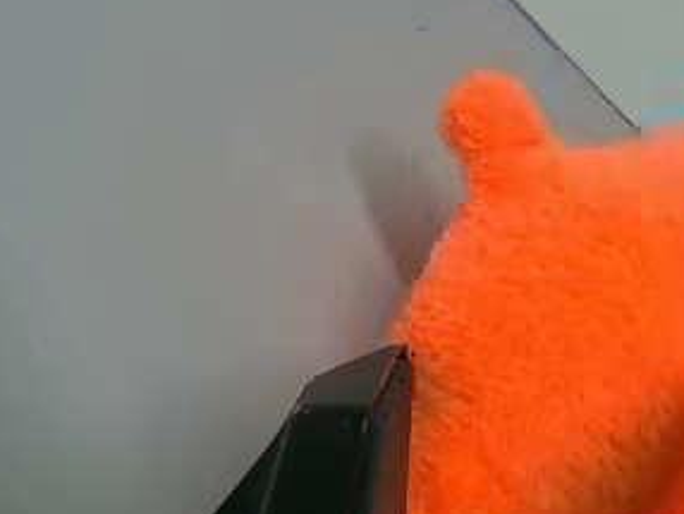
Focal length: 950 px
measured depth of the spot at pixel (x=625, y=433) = 10.2 cm
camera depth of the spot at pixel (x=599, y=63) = 20.0 cm
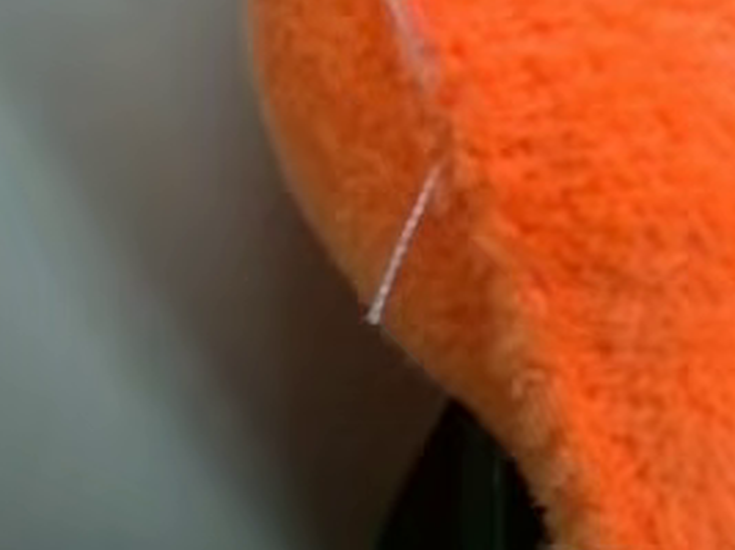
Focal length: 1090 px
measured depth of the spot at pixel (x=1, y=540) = 8.7 cm
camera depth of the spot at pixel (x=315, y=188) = 6.9 cm
